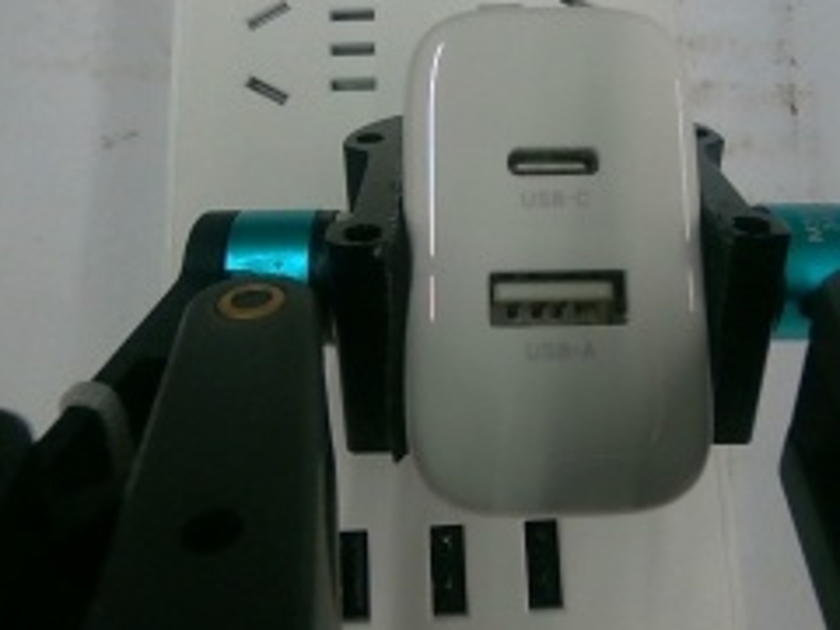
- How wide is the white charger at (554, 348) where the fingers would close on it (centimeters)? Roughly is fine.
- 3 cm
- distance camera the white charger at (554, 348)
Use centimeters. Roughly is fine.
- 9 cm
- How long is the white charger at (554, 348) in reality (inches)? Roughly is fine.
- 2 in
